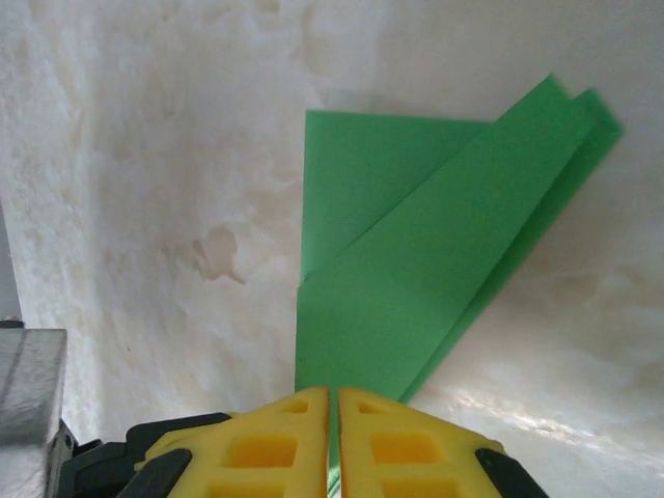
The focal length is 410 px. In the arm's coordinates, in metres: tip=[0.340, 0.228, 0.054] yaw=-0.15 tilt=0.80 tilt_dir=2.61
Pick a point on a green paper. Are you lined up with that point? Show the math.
Green paper: pixel (392, 293)
Where the gripper would land, going straight down: (427, 352)
Offset right in the image ≈ -0.012 m
Offset up in the image ≈ 0.016 m
Image right, in the arm's axes = (cos(yaw), sin(yaw)) = (cos(-0.15), sin(-0.15)) = (0.989, -0.149)
Image up, in the arm's axes = (-sin(yaw), cos(yaw)) = (0.149, 0.989)
Move = offset right * image right + offset up * image up = -0.012 * (0.989, -0.149) + 0.016 * (0.149, 0.989) = (-0.009, 0.018) m
New position = tip + move = (0.340, 0.228) + (-0.009, 0.018) = (0.331, 0.246) m
Distance to move = sqrt((-0.009)^2 + 0.018^2) = 0.02012 m
Lined up (within 0.02 m)? 0.02012 >= 0.02, so no
